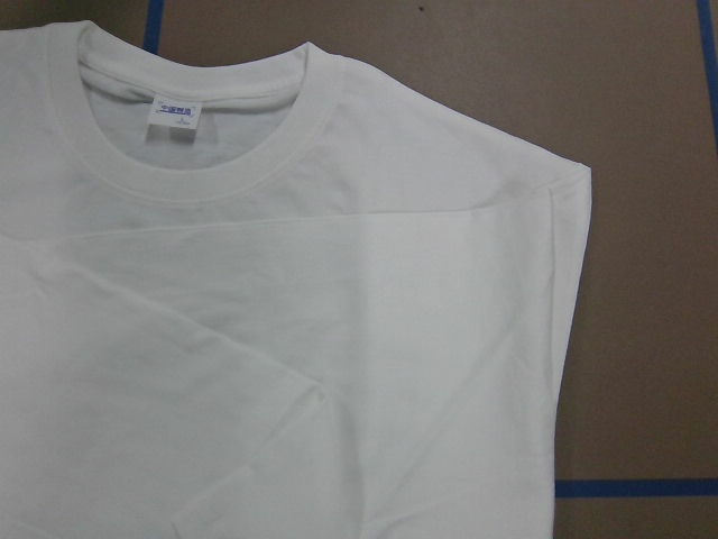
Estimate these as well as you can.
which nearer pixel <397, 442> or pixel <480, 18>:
pixel <397, 442>
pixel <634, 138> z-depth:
36.0 cm
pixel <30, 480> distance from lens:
28.3 cm
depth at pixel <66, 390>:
29.6 cm
